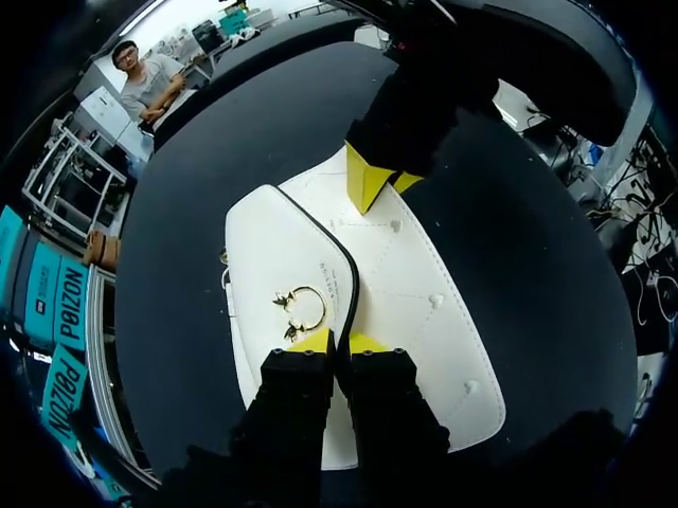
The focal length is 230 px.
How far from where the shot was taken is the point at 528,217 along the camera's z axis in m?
0.141

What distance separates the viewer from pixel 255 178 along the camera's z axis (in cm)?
23.9

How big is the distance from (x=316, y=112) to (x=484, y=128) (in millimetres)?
214

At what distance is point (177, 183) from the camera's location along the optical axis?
12.24 inches

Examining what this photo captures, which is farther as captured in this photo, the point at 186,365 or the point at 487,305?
the point at 186,365

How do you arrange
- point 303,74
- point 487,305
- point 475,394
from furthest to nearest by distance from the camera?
point 303,74 > point 487,305 > point 475,394

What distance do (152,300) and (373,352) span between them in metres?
0.307

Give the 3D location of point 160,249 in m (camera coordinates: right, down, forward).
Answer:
(-0.265, -0.004, 0.257)

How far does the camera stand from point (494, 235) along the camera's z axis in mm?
146

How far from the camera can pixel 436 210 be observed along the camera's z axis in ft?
0.547

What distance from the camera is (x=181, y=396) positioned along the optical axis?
0.164 metres

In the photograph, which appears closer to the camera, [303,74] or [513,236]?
[513,236]

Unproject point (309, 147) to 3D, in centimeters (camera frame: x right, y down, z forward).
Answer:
(-3.3, -11.8, 23.3)

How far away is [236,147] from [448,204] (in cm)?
29.3

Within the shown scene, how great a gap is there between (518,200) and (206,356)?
0.326 m

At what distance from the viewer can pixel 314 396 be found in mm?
70

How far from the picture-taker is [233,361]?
16.5cm

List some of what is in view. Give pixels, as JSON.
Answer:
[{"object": "gold ring", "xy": [305, 309]}]
